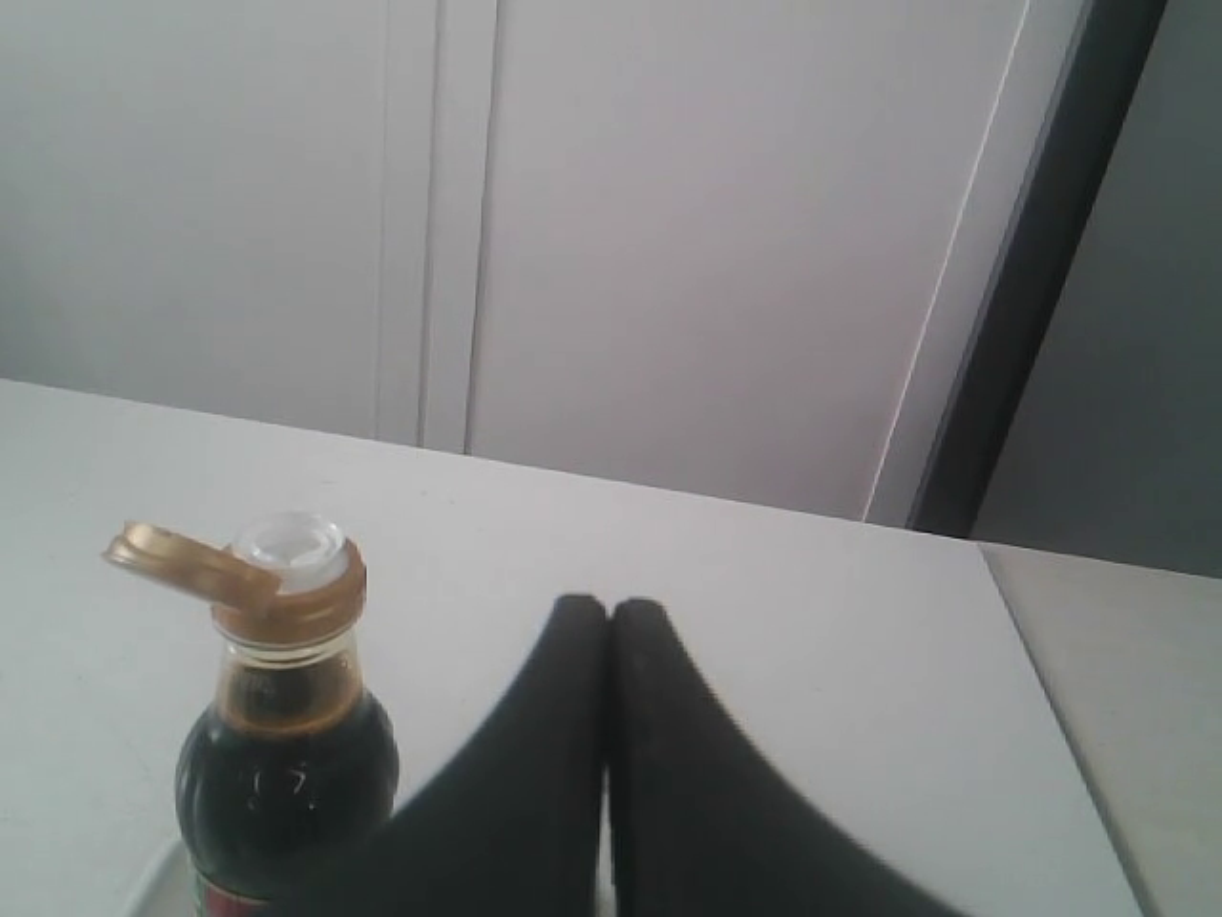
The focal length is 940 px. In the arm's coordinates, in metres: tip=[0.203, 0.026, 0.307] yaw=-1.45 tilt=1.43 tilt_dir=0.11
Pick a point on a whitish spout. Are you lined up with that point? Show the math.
Whitish spout: pixel (296, 547)
Spot straight below the gripper: below the picture
Offset right in the picture ≈ -0.079 m
Offset up in the picture ≈ 0.123 m
Picture right, in the arm's axes = (cos(yaw), sin(yaw)) = (cos(-1.45), sin(-1.45)) = (0.121, -0.993)
Picture up, in the arm's axes = (-sin(yaw), cos(yaw)) = (0.993, 0.121)
Move = offset right × picture right + offset up × picture up = -0.079 × (0.121, -0.993) + 0.123 × (0.993, 0.121) = (0.113, 0.093) m
Target = tip + move = (0.203, 0.026) + (0.113, 0.093) = (0.316, 0.119) m
Distance to move = √(0.113² + 0.093²) = 0.146 m
Lined up (within 0.02 m)? 0.146 ≥ 0.02, so no
